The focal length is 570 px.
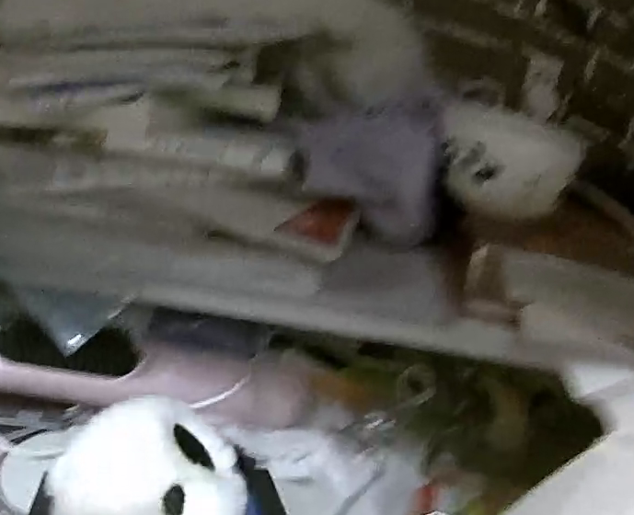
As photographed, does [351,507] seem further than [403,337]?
No

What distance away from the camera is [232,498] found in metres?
0.100

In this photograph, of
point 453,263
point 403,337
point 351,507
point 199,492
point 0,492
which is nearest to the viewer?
point 199,492

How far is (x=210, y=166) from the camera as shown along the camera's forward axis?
1.134 ft

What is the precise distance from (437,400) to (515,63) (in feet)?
1.350

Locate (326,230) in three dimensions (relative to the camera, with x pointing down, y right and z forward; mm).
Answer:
(-17, 6, 350)

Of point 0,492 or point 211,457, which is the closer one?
point 211,457

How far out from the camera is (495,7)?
1.881ft

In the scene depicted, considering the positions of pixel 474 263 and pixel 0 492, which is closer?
pixel 0 492

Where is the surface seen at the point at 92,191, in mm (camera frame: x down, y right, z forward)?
(-43, -137, 330)

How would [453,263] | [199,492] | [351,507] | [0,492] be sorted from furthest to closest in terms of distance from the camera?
[453,263]
[351,507]
[0,492]
[199,492]

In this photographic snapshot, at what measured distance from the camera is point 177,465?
96mm

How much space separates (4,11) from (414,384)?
1.433 feet

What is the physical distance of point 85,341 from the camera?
276mm

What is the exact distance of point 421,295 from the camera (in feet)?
1.091

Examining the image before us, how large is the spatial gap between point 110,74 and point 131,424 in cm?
29.0

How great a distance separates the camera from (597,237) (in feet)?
1.199

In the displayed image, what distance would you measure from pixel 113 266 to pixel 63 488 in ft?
0.773

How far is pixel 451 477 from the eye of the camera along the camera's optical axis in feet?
1.062

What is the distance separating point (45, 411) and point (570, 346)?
308 mm

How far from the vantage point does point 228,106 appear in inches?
15.17

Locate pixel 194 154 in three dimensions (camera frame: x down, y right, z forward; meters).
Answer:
(-0.065, -0.074, 0.343)

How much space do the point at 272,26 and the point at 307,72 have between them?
53 millimetres
